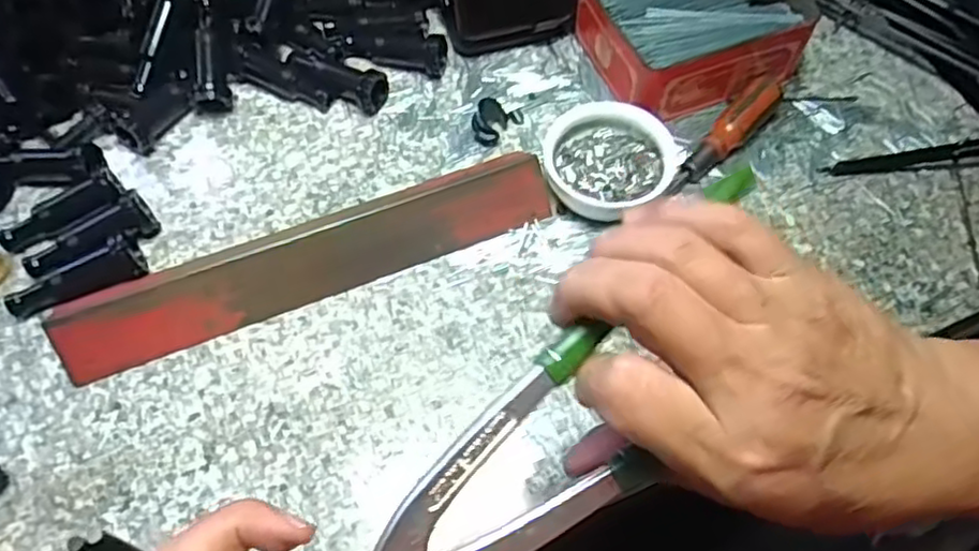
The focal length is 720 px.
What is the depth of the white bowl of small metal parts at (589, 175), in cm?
40.9
